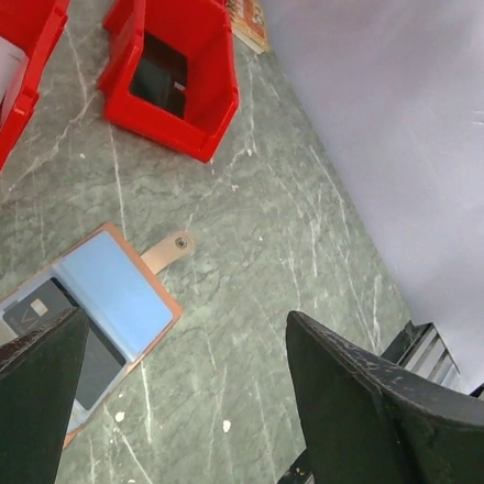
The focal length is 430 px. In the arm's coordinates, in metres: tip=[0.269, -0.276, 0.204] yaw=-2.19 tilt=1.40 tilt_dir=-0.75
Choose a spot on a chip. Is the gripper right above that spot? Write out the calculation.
Chip: at (37, 306)
Spot straight below the gripper: (21, 401)
Offset right in the picture ≈ -0.006 m, ignoring height (the point only appears right of the landing spot because of the viewpoint)
Offset up in the picture ≈ 0.061 m
Picture right, in the arm's axes = (cos(yaw), sin(yaw)) = (cos(-2.19), sin(-2.19)) = (-0.580, -0.814)
Picture up, in the arm's axes = (-sin(yaw), cos(yaw)) = (0.814, -0.580)
Move = offset right * picture right + offset up * picture up = -0.006 * (-0.580, -0.814) + 0.061 * (0.814, -0.580) = (0.053, -0.030) m
New position = tip + move = (0.269, -0.276) + (0.053, -0.030) = (0.322, -0.306) m
Length of the move = sqrt(0.053^2 + (-0.030)^2) = 0.061 m
Lined up (within 0.02 m)? 0.061 >= 0.02, so no
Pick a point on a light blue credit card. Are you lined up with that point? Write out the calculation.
Light blue credit card: at (112, 288)
Spot straight below the gripper: (21, 401)
Offset right in the picture ≈ 0.052 m
Offset up in the picture ≈ 0.092 m
Picture right, in the arm's axes = (cos(yaw), sin(yaw)) = (cos(-2.19), sin(-2.19)) = (-0.580, -0.814)
Picture up, in the arm's axes = (-sin(yaw), cos(yaw)) = (0.814, -0.580)
Move = offset right * picture right + offset up * picture up = 0.052 * (-0.580, -0.814) + 0.092 * (0.814, -0.580) = (0.045, -0.096) m
New position = tip + move = (0.269, -0.276) + (0.045, -0.096) = (0.314, -0.372) m
Length of the move = sqrt(0.045^2 + (-0.096)^2) = 0.106 m
Lined up (within 0.02 m)? 0.106 >= 0.02, so no
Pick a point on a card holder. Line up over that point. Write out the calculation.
Card holder: at (160, 328)
Spot straight below the gripper: (21, 401)
Offset right in the picture ≈ 0.099 m
Offset up in the picture ≈ 0.069 m
Picture right, in the arm's axes = (cos(yaw), sin(yaw)) = (cos(-2.19), sin(-2.19)) = (-0.580, -0.814)
Picture up, in the arm's axes = (-sin(yaw), cos(yaw)) = (0.814, -0.580)
Move = offset right * picture right + offset up * picture up = 0.099 * (-0.580, -0.814) + 0.069 * (0.814, -0.580) = (-0.001, -0.121) m
New position = tip + move = (0.269, -0.276) + (-0.001, -0.121) = (0.268, -0.397) m
Length of the move = sqrt((-0.001)^2 + (-0.121)^2) = 0.121 m
Lined up before moving (within 0.02 m)? 0.121 >= 0.02, so no
